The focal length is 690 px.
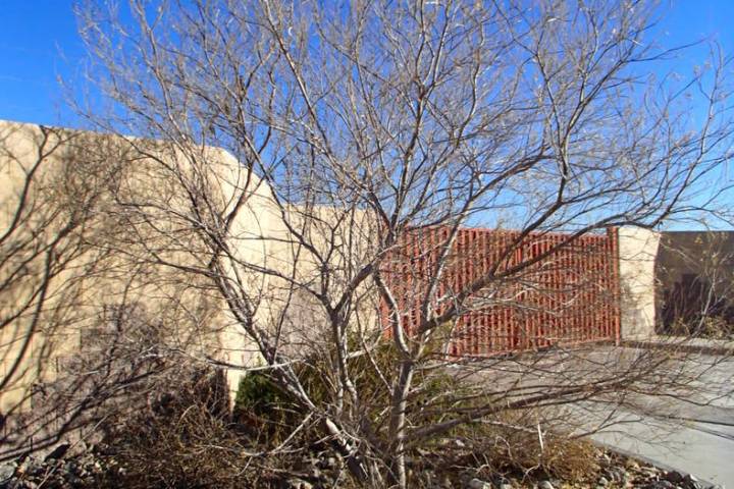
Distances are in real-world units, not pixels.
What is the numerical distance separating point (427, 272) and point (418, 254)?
0.53 feet

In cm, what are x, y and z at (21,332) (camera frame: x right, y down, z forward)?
(-306, 78, 608)

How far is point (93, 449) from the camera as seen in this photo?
242 inches

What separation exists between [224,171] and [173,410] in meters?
2.05

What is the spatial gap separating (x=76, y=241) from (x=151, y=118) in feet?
6.03

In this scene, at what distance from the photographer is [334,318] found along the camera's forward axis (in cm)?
434

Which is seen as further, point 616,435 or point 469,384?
point 616,435

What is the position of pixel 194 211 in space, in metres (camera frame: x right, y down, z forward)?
(-1.26, -0.24, 5.01)

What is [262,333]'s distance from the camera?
4.84 meters

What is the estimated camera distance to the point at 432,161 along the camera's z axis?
4.52m

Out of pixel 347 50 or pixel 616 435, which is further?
pixel 616 435

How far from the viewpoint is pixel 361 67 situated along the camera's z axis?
4.50 meters

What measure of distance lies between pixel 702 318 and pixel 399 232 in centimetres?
217

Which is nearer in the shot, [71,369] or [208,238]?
[208,238]

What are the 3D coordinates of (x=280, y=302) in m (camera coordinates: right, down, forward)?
(-0.69, 0.46, 5.48)

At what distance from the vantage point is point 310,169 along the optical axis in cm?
468

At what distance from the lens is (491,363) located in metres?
4.46

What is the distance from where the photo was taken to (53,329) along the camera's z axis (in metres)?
6.19

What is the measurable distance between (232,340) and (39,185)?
7.43ft

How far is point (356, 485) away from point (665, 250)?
2979 millimetres

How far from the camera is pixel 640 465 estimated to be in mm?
5734
